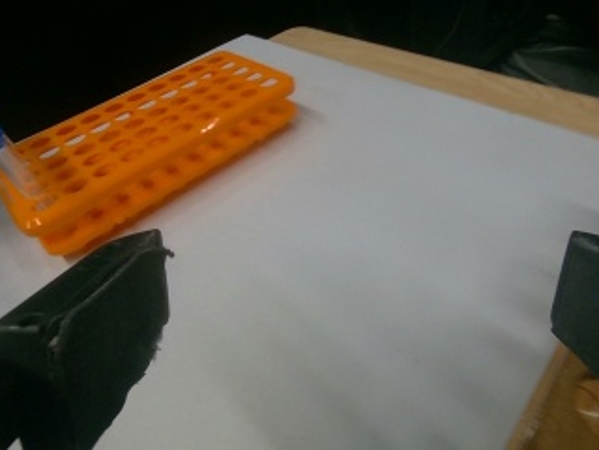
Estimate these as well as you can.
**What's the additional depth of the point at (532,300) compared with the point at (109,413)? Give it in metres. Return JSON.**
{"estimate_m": 0.158}

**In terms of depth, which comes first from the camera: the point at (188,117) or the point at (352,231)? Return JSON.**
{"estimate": "point at (352,231)"}

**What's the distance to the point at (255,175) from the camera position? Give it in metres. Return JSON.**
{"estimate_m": 0.351}

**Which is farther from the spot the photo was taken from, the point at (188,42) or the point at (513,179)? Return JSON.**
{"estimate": "point at (188,42)"}

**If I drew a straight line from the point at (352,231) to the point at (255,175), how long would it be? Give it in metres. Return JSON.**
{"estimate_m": 0.110}

